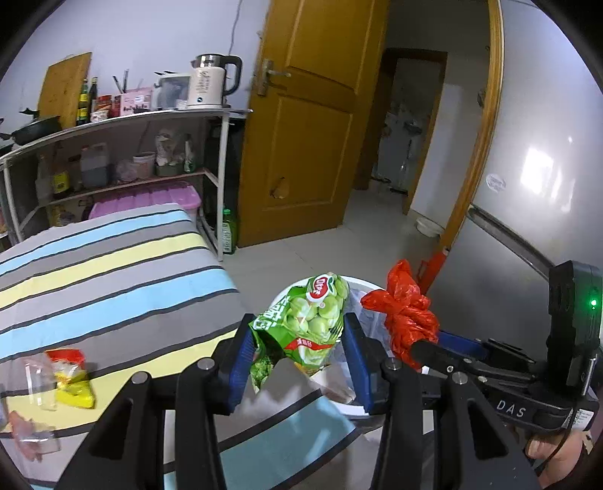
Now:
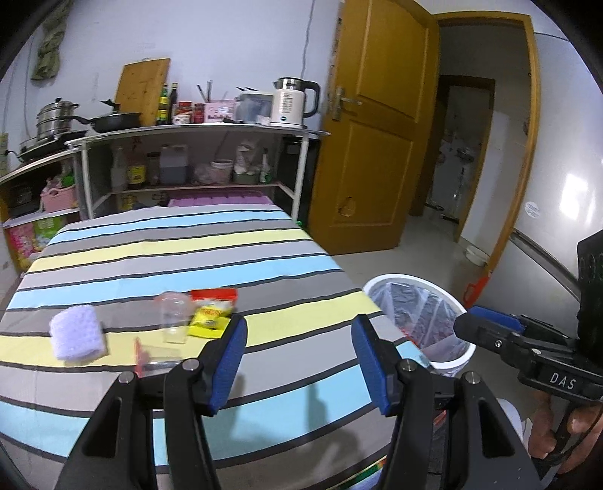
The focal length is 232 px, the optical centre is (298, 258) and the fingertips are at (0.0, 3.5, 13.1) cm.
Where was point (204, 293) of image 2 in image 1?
[58, 353]
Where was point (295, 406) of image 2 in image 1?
out of view
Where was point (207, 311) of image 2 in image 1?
[59, 378]
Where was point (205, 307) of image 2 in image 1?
[56, 373]
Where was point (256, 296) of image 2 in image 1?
[119, 345]
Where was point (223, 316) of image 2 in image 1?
[78, 381]
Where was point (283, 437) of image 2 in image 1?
out of view
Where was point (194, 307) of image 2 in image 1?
[53, 371]
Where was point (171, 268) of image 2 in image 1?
[50, 310]
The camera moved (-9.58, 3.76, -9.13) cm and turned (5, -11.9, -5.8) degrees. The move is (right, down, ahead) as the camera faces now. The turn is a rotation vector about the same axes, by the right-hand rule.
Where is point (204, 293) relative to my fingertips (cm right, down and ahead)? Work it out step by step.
Match in image 1: (58, 353)
Lens distortion: too large to triangulate
Estimated depth ~ 22.9 cm
Right of the camera ~ -9.9 cm
Down from the camera ~ 3.6 cm
From the fingertips = (right, down, depth) - fingertips = (-9.9, 3.6, 22.9) - (0.0, 3.5, 13.1) = (-9.9, 0.1, 9.8) cm
Between the fingers? no
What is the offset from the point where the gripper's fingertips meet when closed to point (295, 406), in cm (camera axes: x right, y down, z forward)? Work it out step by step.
Match in image 1: out of view, so can't triangulate
Estimated depth ~ 16.8 cm
Right of the camera ~ -0.2 cm
Down from the camera ~ 12.5 cm
From the fingertips = (right, down, depth) - fingertips = (-0.2, 12.5, 16.8) - (0.0, 3.5, 13.1) = (-0.2, 9.0, 3.7) cm
Between the fingers? no
